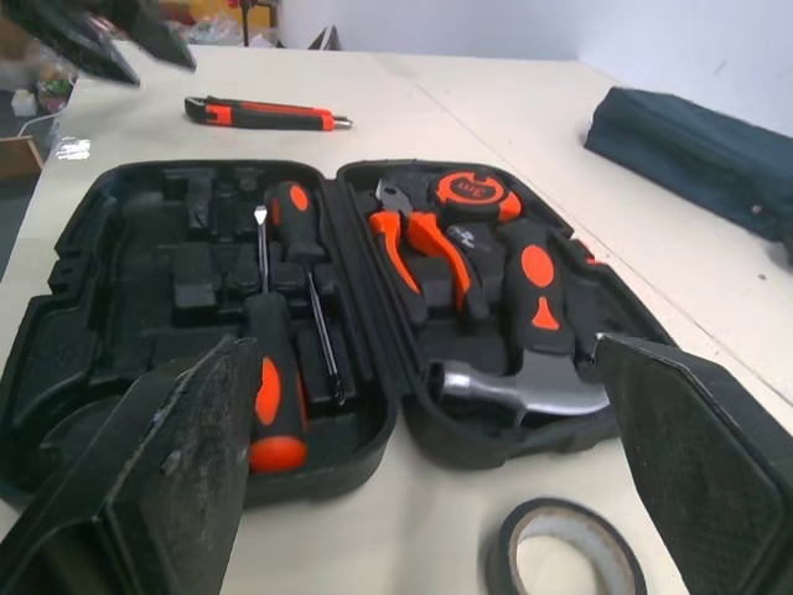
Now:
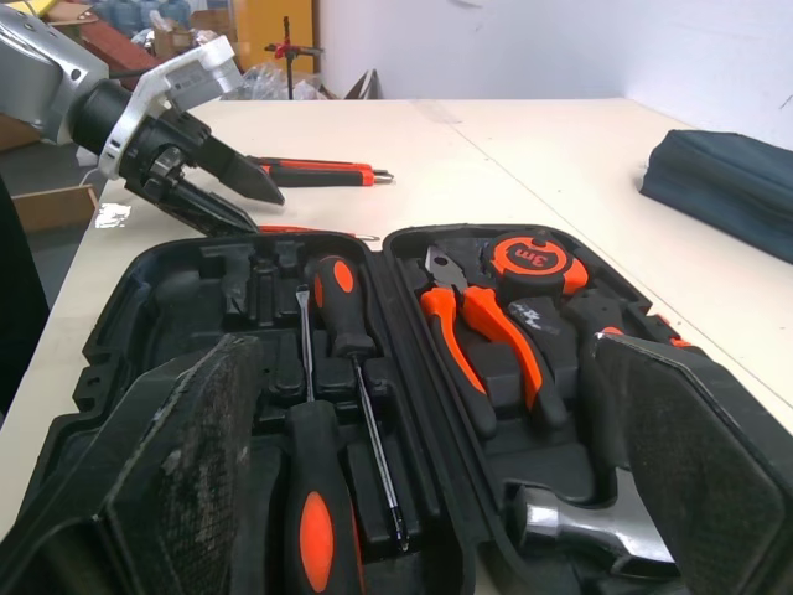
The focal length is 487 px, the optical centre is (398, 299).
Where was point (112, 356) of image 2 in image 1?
[82, 253]
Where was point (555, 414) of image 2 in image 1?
[479, 311]
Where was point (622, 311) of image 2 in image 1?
[547, 236]
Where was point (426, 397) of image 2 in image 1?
[368, 294]
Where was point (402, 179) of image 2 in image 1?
[360, 125]
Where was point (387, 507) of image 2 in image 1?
[328, 374]
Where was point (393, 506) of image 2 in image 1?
[332, 372]
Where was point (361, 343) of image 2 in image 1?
[312, 252]
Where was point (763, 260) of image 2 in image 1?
[683, 207]
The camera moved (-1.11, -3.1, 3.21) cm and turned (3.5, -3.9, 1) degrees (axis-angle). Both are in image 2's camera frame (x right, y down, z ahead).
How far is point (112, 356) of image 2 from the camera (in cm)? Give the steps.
Match in image 1: (82, 253)
Lens distortion: small
Corrected for the turn = (82, 253) rotated by (-3.5, 3.9, -1) degrees = (128, 289)
Parallax in y = 289 - 356 = -67 px
Pixels from centre = 289 - 299 = -10 px
Depth = (focal length · move down - pixels from centre · move ahead) / parallax = (487 · (-3.1) - (-10) · 3.21) / (-67) = (-1509.7 - (-32.1)) / (-67) = -1477.6 / (-67) = 22.1 cm
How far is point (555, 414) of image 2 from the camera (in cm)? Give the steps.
Match in image 1: (479, 311)
Lens distortion: small
Corrected for the turn = (479, 311) rotated by (-3.5, 3.9, -1) degrees = (514, 339)
Parallax in y = 339 - 414 = -75 px
Pixels from centre = 339 - 299 = 40 px
Depth = (focal length · move down - pixels from centre · move ahead) / parallax = (487 · (-3.1) - 40 · 3.21) / (-75) = (-1509.7 - 128.4) / (-75) = -1638.1 / (-75) = 21.8 cm
